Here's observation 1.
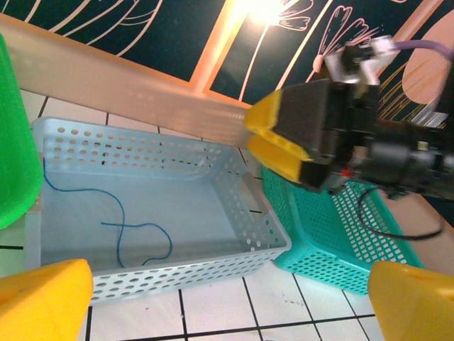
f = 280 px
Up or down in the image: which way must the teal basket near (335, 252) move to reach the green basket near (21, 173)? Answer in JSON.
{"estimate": "up"}
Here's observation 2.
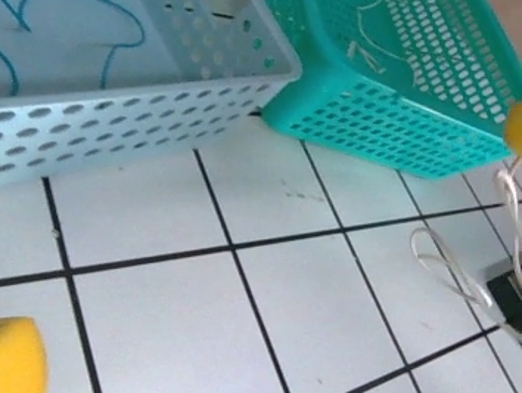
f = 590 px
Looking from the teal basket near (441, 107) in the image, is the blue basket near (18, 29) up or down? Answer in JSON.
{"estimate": "up"}
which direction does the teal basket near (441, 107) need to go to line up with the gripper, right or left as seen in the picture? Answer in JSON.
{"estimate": "left"}
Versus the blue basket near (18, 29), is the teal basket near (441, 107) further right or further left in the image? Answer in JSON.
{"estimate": "right"}
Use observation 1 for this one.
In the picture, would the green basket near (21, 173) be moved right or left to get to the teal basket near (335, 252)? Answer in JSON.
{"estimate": "right"}
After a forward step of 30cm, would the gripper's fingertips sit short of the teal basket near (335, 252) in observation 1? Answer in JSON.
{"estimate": false}
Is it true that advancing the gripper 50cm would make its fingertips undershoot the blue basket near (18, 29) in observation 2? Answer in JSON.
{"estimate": false}
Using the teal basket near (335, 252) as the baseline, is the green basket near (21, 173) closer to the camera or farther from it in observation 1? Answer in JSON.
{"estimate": "closer"}
